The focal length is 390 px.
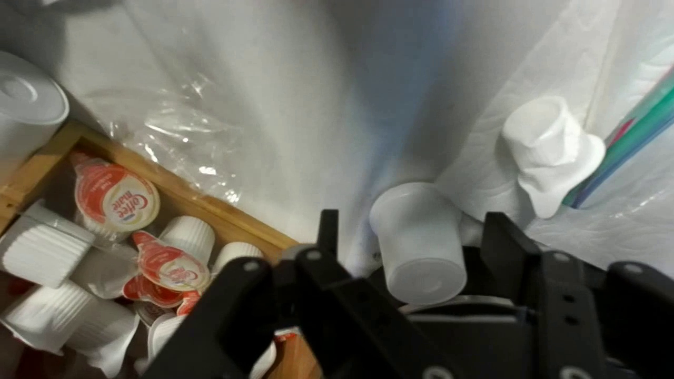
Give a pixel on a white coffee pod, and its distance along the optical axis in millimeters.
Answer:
[424,242], 173 millimeters

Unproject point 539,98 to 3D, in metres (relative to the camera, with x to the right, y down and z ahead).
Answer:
(0.084, -0.039, 0.163)

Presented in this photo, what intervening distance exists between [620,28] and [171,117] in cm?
18.7

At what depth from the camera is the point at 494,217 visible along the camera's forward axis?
0.157m

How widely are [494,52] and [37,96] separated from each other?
7.21 inches

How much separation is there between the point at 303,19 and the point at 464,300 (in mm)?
155

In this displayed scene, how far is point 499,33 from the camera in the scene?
0.149 m

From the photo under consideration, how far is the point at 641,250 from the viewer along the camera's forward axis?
21.6cm

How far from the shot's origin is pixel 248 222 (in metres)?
0.217

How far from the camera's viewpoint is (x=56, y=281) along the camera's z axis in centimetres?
16.3

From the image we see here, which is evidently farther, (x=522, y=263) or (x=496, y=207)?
(x=496, y=207)

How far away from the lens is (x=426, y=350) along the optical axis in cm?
7.5

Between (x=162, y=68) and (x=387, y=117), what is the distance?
0.098 meters

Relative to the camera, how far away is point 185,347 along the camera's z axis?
8.4cm

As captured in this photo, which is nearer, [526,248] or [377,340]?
[377,340]

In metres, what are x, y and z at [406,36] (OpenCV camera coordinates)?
(0.026, -0.060, 0.151)

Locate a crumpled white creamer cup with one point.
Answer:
(545, 142)

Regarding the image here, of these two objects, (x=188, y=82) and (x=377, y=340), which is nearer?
(x=377, y=340)

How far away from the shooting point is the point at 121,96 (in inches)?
6.73
